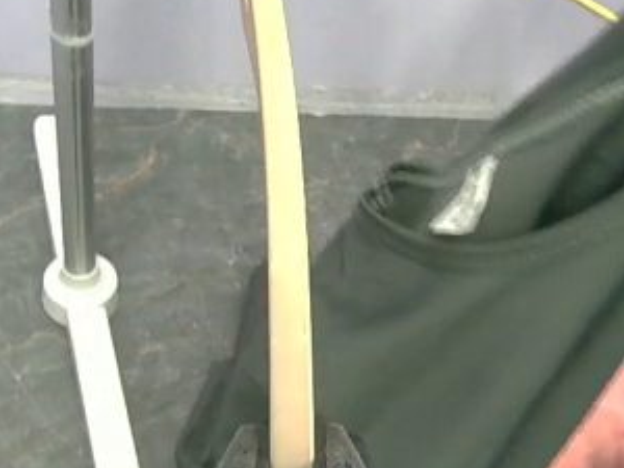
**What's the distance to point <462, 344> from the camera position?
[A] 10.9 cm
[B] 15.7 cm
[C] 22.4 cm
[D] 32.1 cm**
D

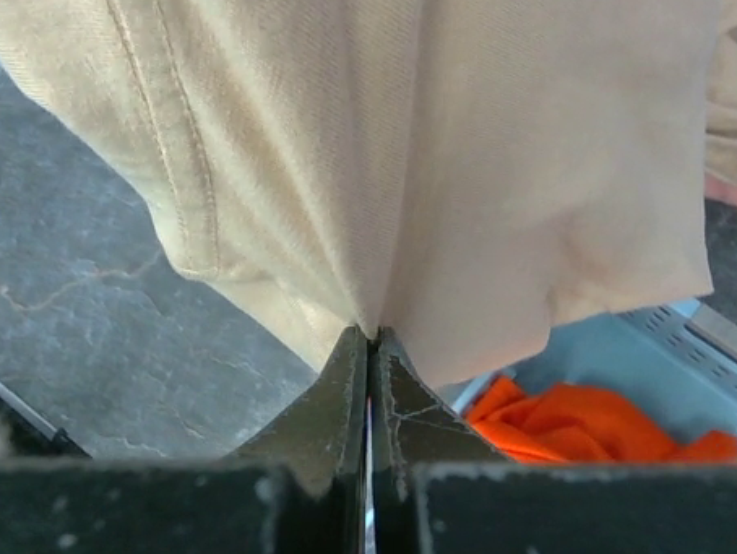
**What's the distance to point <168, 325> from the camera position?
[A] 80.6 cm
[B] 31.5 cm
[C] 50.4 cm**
C

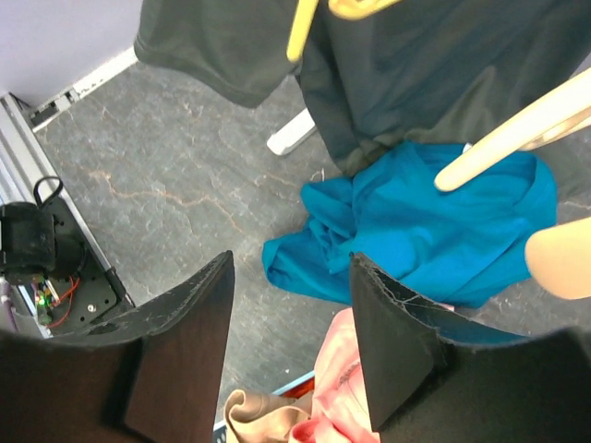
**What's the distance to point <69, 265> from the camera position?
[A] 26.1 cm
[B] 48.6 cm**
B

